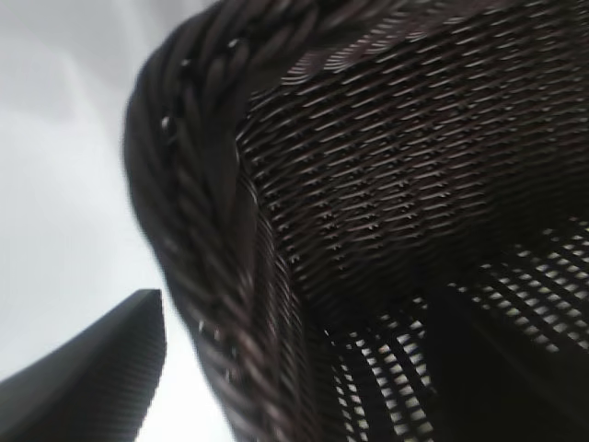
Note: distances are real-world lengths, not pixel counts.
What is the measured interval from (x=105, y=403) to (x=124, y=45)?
104 mm

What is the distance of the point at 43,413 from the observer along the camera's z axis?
0.215 feet

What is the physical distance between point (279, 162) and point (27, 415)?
0.129 meters

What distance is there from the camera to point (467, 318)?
102mm

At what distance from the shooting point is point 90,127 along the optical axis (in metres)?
0.149

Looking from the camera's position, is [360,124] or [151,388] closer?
[151,388]

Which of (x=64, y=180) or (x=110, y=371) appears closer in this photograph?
(x=110, y=371)

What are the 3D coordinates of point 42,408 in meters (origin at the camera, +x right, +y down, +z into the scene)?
(-0.036, 0.028, 0.067)

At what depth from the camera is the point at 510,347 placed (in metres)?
0.090

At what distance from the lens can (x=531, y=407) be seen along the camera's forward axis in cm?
7.8

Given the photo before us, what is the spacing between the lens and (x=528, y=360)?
8.5 cm

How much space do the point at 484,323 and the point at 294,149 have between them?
10.3 cm

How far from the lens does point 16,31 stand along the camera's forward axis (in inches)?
5.29

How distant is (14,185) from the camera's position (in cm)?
14.9

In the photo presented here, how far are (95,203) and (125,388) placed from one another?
0.079 meters

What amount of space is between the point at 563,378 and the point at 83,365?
8.0cm

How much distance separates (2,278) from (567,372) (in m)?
0.161

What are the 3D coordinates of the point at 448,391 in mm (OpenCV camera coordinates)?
(35, 43, 112)

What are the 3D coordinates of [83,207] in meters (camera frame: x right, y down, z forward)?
(-0.071, 0.000, 0.156)

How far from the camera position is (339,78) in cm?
17.8
